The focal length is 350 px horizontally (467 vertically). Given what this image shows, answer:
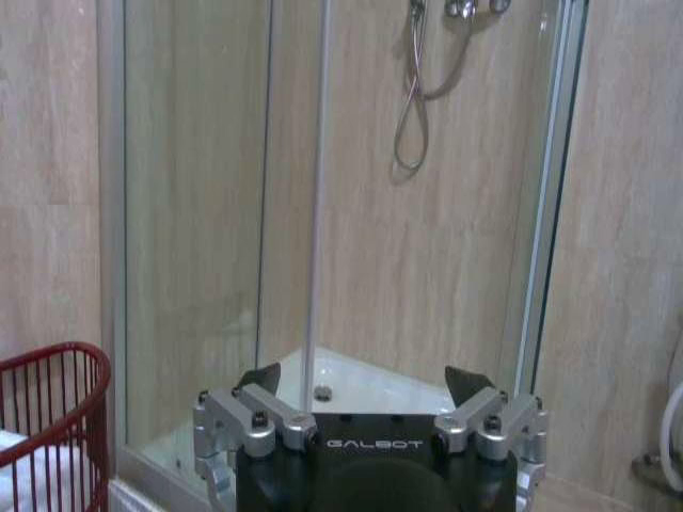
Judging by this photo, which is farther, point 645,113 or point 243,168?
point 645,113

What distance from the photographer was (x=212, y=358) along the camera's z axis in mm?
682

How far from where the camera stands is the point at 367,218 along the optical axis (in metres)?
1.34

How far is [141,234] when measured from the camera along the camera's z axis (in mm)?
743

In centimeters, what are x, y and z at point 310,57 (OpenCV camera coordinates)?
(-6.2, -25.6, 58.8)

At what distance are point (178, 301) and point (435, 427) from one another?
2.264ft

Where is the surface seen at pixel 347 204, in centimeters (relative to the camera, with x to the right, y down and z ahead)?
(0.3, -16.3, 137.2)

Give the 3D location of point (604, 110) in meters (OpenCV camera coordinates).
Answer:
(0.776, -0.336, 1.044)

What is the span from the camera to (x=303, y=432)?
135 mm

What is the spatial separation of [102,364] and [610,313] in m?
1.32

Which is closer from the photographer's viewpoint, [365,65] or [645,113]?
[645,113]

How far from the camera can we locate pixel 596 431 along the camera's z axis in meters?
1.08

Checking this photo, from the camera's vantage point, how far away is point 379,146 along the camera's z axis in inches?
51.70

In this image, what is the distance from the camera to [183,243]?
2.297 ft

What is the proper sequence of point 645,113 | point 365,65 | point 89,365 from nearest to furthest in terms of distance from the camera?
point 89,365 < point 645,113 < point 365,65

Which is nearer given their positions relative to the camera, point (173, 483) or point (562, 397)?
point (173, 483)

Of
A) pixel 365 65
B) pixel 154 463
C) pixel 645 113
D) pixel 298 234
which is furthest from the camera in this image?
pixel 365 65

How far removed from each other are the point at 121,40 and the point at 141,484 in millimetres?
702

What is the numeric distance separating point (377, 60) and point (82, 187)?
1.00m

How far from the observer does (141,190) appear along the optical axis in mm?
734

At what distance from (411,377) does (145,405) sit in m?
0.88

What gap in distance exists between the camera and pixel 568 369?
1109mm

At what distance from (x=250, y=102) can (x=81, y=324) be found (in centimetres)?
48.4
